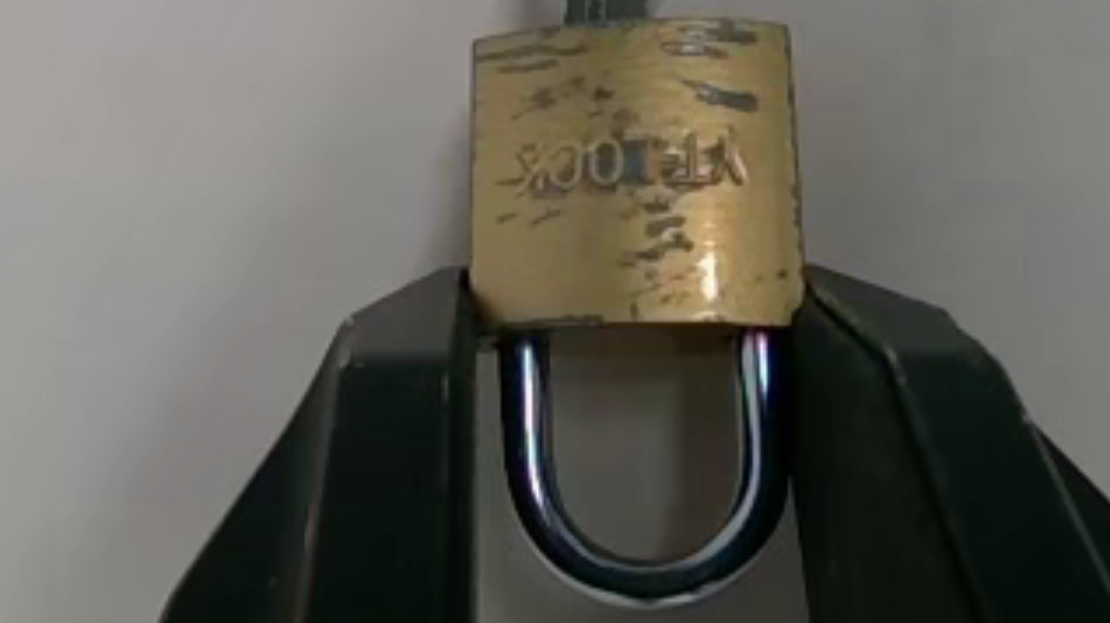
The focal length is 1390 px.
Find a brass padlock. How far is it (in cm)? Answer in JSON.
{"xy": [632, 134], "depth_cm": 9.5}
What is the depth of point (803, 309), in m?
0.093
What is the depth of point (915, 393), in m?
0.076
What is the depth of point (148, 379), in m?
0.109
